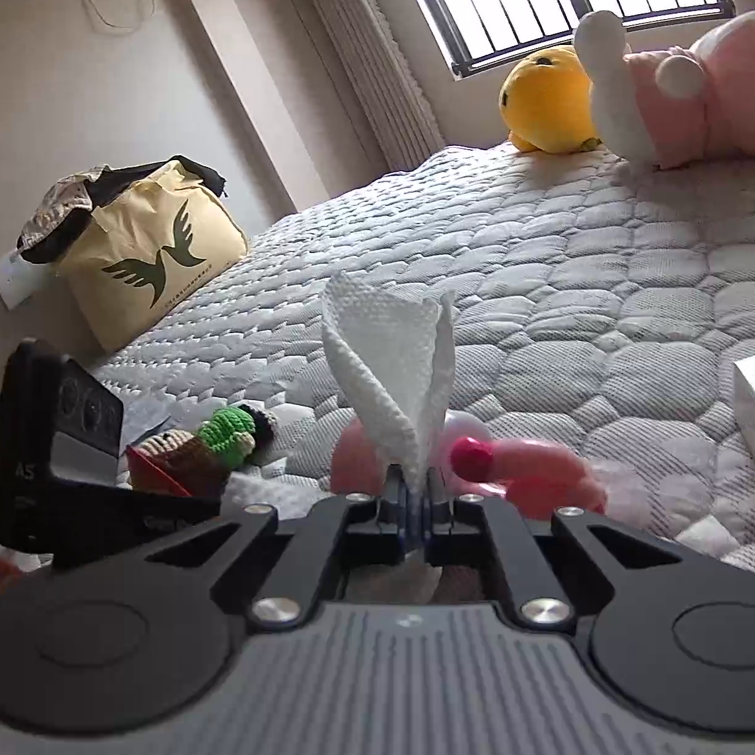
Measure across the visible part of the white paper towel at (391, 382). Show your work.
Actual size ~ 3.7 cm
Edges: (337, 382), (452, 382)
Apparent size = 452 - 337 = 115 px
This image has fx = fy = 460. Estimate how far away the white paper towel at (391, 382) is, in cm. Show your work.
Depth = focal length * actual size / apparent size = 460 * 3.7 / 115 = 14.8 cm
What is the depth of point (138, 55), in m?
1.218
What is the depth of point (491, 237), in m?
0.533
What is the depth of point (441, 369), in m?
0.147
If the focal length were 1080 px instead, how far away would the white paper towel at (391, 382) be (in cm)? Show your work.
Depth = focal length * actual size / apparent size = 1080 * 3.7 / 115 = 34.7 cm
